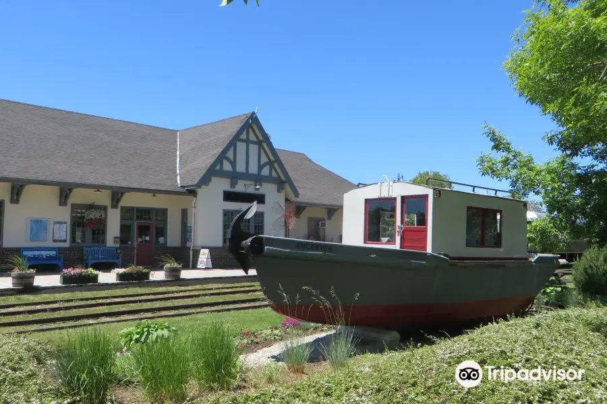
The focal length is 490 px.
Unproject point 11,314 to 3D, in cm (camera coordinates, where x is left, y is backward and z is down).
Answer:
(612, -1024, 235)

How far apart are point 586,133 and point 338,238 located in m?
18.9

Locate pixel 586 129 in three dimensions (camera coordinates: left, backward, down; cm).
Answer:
(-560, -969, -144)

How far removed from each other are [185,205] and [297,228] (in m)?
6.65

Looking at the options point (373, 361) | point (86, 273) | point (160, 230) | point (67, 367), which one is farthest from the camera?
point (160, 230)

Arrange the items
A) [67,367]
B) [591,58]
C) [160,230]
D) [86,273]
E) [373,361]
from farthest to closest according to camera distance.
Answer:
[160,230] → [86,273] → [591,58] → [373,361] → [67,367]

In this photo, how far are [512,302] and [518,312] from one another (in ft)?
2.76

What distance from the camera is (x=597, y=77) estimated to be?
32.9 ft

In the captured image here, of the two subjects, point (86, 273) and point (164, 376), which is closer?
point (164, 376)

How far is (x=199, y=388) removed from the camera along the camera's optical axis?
17.1 feet

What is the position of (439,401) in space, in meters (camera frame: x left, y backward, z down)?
(-1.19, -4.27, 1.75)

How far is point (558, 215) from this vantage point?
15516 mm

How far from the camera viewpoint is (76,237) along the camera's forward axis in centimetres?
1839

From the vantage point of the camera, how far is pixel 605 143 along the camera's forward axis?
1190cm

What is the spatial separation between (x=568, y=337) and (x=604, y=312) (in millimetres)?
3240

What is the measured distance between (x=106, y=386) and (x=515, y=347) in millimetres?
4250

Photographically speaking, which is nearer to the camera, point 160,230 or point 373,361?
point 373,361

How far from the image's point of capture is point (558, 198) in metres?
15.3

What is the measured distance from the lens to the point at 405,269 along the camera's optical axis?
27.0 ft

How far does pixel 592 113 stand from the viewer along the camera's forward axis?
8.80m

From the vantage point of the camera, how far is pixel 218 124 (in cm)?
2488

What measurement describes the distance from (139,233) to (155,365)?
54.1 feet

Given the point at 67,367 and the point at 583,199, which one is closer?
the point at 67,367
